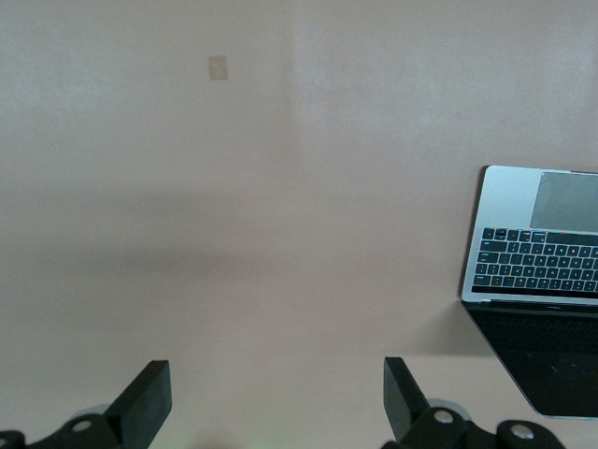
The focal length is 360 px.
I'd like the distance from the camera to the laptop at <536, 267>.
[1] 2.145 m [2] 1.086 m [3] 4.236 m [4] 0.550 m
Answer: 4
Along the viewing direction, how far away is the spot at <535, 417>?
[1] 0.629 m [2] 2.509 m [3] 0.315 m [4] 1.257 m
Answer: 1
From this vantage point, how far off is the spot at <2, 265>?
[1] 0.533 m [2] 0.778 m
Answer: 1
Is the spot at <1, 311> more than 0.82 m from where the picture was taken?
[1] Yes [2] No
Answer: 2
